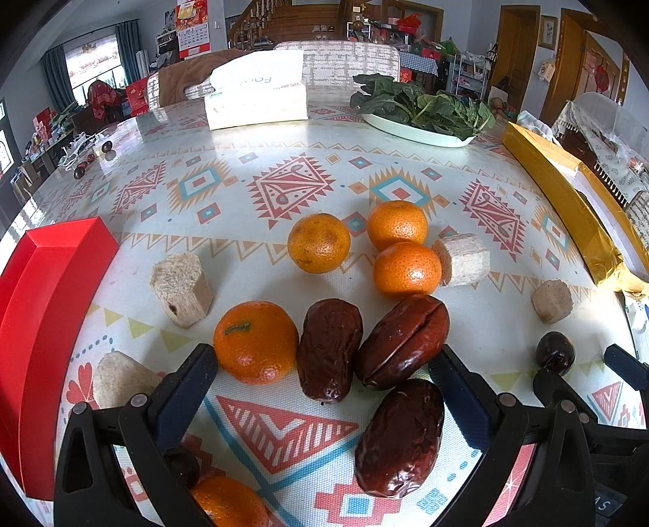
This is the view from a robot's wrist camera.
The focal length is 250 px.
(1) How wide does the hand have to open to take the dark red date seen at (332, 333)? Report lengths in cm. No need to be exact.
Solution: About 2cm
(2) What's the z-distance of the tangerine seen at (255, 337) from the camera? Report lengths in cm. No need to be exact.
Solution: About 9cm
